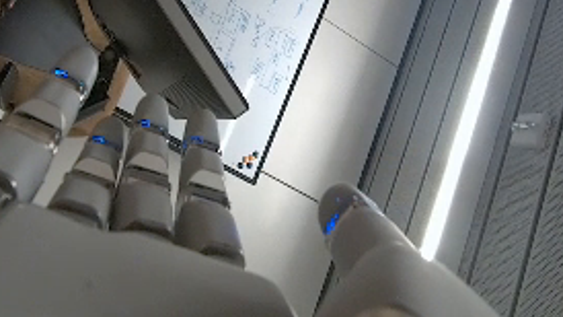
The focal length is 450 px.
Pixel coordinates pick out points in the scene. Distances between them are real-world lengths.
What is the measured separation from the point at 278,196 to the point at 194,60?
1945 millimetres

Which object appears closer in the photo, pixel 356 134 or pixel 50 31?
pixel 50 31

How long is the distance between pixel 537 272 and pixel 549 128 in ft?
1.623

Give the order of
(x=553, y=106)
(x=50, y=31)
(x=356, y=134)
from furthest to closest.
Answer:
(x=356, y=134) → (x=553, y=106) → (x=50, y=31)

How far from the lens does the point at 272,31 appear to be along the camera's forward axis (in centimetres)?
218.3

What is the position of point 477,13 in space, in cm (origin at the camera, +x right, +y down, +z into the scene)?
(97.4, -68.1, 235.6)

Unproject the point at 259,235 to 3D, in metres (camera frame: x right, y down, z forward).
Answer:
(-0.127, 0.374, 2.459)

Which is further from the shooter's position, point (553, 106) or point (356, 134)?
point (356, 134)

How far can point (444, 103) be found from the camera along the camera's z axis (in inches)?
91.34

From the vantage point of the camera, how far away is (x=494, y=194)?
6.152ft

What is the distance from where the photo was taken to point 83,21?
1538 millimetres

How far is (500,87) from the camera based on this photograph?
2.006 m

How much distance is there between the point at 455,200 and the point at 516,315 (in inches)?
17.26

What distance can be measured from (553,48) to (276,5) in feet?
3.854

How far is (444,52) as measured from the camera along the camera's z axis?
247.2 cm

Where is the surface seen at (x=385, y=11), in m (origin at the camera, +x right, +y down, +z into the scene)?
(0.607, -0.819, 2.743)

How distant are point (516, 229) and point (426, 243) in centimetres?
31.8

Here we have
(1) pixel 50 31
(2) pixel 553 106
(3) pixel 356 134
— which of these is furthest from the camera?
(3) pixel 356 134

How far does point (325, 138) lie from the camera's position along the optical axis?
260.0 cm

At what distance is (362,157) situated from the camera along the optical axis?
106.39 inches

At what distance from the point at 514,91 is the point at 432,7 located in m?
0.936

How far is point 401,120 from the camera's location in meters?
2.561
